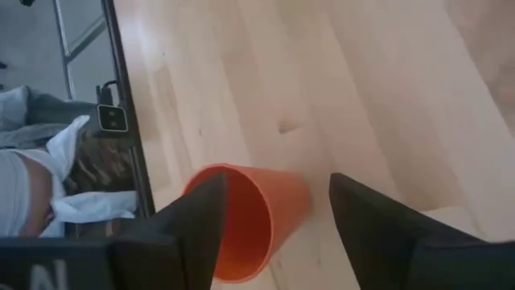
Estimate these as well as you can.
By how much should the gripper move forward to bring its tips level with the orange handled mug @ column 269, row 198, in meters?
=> 0.052 meters
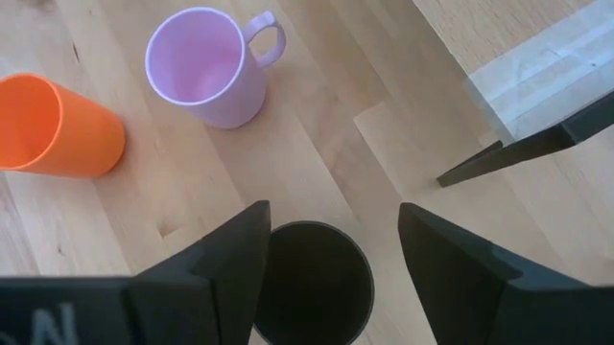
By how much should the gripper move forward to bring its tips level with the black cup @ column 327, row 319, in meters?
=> 0.052 meters
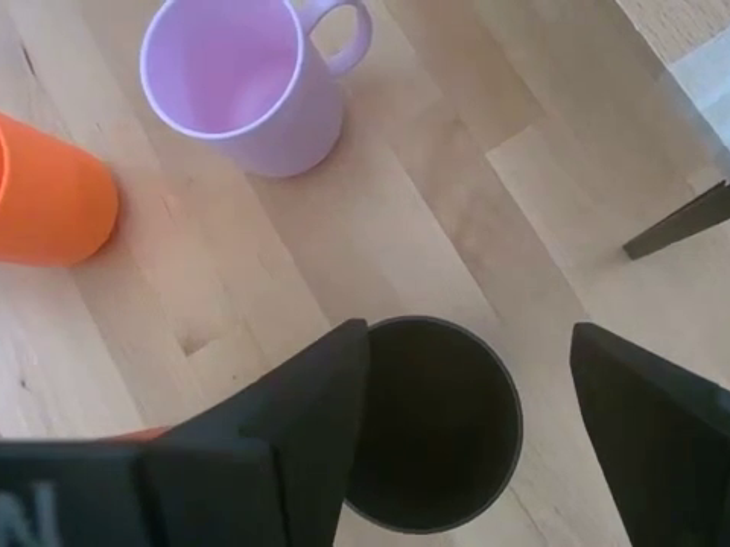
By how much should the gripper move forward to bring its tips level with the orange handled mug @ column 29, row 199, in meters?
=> 0.162 meters
